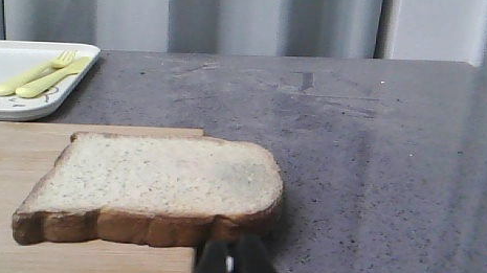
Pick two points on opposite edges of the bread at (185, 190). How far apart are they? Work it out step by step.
Actual size ≈ 13.6 cm
Edge pixels: (34, 188), (282, 192)
Size in pixels = sqrt((282 - 34)^2 + (192 - 188)^2) = 248 px
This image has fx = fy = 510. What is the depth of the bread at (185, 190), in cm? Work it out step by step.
Distance = focal length * actual size / size in pixels = 510 * 13.6 / 248 = 28.0 cm
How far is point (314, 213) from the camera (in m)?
0.333
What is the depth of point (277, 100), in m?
0.547
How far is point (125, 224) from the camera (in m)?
0.263
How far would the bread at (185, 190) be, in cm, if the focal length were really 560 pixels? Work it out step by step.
Distance = focal length * actual size / size in pixels = 560 * 13.6 / 248 = 30.7 cm
